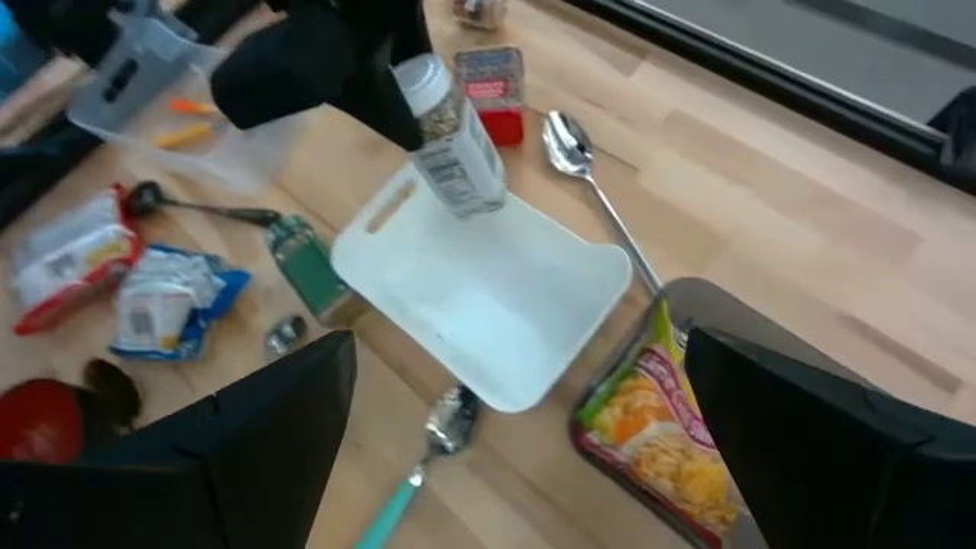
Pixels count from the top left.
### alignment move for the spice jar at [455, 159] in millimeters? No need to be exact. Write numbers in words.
Left by thirty millimetres, up by twelve millimetres.

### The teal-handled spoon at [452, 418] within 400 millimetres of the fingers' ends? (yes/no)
Yes.

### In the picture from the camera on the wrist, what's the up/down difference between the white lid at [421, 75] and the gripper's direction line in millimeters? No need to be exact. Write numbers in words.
Up by sixty-one millimetres.

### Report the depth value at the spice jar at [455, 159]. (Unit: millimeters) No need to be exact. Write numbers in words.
Three hundred twelve millimetres.

